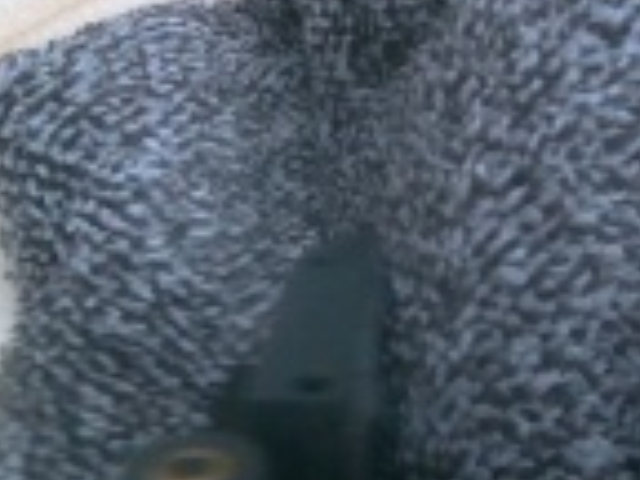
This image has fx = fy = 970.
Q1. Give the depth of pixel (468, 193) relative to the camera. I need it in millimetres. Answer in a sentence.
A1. Pixel (468, 193) lies at roughly 83 mm from the camera.

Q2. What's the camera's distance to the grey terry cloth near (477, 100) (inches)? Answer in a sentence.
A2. The depth of the grey terry cloth near (477, 100) is 3.3 in.

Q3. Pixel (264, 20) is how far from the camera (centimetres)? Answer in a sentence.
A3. Pixel (264, 20) has a depth from the camera of 10.4 cm.

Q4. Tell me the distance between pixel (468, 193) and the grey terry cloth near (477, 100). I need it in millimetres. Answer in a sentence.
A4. The Euclidean distance from pixel (468, 193) to the grey terry cloth near (477, 100) measures 9 mm.

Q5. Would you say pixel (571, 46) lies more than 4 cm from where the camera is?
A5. yes

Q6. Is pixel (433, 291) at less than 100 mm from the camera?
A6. yes

